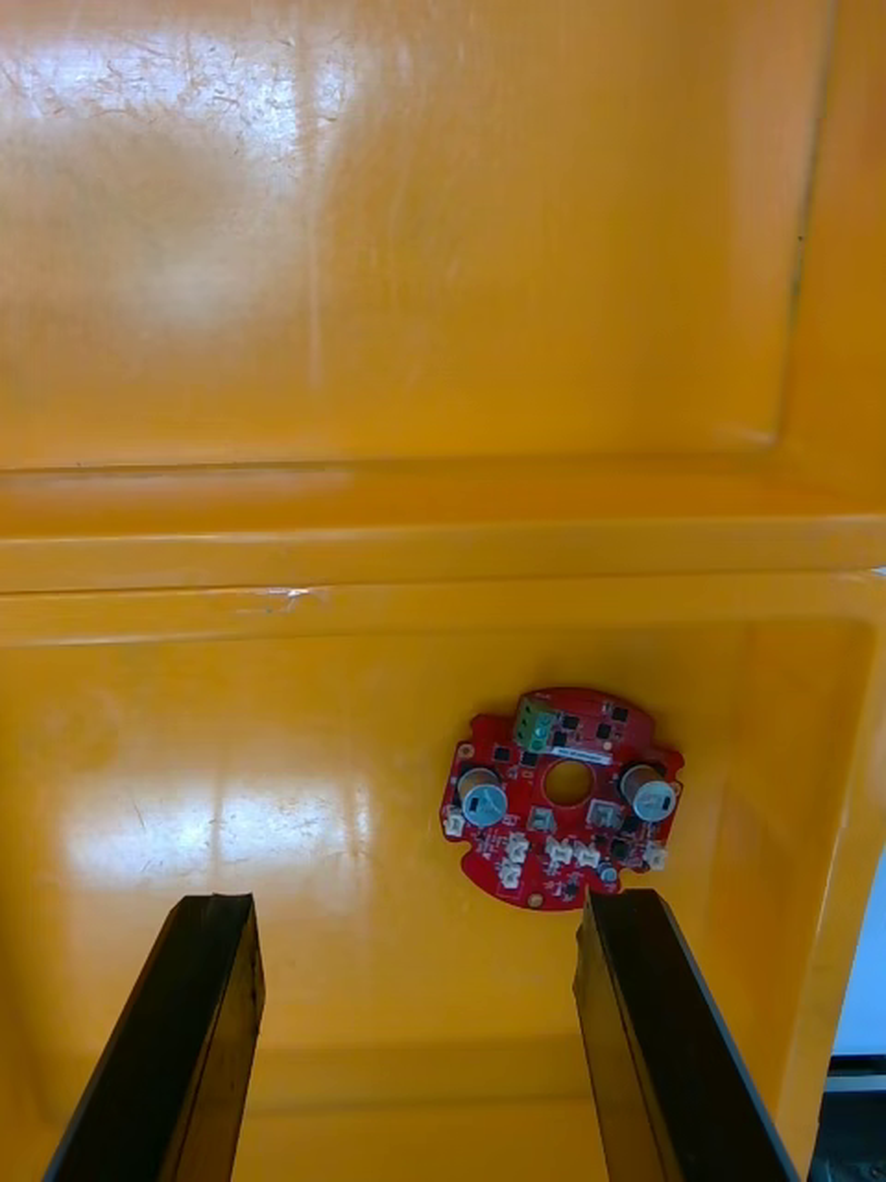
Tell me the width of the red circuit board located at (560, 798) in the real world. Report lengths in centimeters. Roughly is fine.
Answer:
9 centimeters
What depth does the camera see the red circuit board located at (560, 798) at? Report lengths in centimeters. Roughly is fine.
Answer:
28 centimeters
